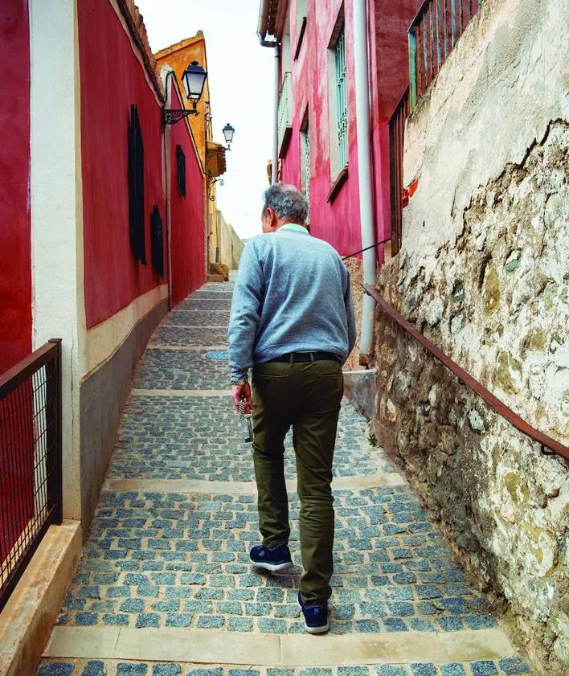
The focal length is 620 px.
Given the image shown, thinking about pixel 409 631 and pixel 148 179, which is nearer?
pixel 409 631

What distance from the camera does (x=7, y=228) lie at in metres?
3.38

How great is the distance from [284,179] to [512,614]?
524 inches

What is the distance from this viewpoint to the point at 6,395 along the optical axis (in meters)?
2.33

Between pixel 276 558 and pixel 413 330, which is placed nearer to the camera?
pixel 276 558

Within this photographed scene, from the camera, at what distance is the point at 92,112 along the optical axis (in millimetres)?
3785

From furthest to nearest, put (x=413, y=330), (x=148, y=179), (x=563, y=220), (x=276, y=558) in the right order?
(x=148, y=179)
(x=413, y=330)
(x=276, y=558)
(x=563, y=220)

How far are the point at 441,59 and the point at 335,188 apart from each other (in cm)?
319

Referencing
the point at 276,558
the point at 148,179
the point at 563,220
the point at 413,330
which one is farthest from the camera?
the point at 148,179

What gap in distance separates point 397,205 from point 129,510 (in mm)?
2948

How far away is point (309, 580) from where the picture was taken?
2625 millimetres

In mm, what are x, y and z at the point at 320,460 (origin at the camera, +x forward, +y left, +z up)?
(2705, -157, -539)

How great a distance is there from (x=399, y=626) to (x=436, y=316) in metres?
1.70

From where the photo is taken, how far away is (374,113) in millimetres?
5699

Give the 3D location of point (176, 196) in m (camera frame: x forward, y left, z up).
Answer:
(12.34, 2.16, 2.83)

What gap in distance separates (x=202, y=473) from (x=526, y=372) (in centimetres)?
243

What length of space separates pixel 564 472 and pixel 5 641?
6.72 ft

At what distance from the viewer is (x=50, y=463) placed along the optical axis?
10.1ft

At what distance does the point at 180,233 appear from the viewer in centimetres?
1322

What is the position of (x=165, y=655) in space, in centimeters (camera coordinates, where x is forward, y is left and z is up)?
(243, 47, -125)

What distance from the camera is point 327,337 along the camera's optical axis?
2770mm

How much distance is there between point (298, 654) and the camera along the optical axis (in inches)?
96.8

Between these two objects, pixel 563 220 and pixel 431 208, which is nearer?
pixel 563 220
